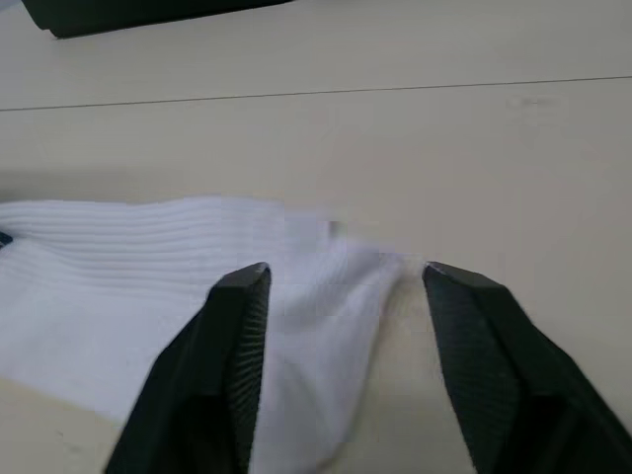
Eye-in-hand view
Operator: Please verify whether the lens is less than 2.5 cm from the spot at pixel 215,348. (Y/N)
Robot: N
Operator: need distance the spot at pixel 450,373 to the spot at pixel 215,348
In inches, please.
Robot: 2.0 in
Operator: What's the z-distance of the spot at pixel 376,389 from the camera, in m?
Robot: 0.113 m
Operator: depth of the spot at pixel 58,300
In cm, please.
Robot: 15.2 cm
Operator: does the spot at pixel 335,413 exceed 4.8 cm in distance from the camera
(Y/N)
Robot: Y
